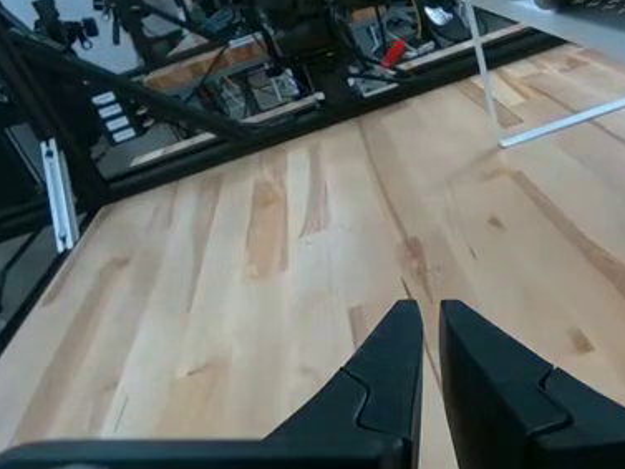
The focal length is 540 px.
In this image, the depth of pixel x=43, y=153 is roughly 30.2 in.
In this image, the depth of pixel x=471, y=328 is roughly 3.4 in.
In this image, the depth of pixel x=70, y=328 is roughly 20.8 in.
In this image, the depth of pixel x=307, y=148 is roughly 28.4 in.
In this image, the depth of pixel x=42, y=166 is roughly 32.7 in.
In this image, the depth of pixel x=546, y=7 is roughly 10.7 in.
